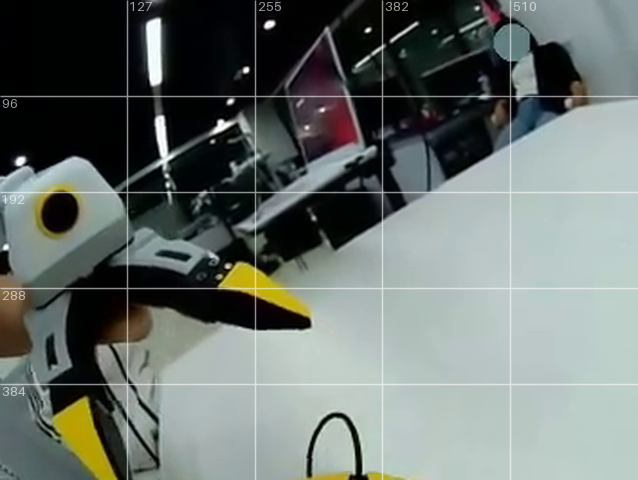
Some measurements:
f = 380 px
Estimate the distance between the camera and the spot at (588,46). 60.2 inches
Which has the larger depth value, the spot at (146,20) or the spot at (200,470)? the spot at (146,20)
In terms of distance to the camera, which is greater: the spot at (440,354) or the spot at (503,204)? the spot at (503,204)
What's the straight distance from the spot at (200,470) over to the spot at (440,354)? 8.1 inches
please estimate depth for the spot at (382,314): 13.5 inches
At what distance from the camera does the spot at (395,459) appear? 7.1 inches
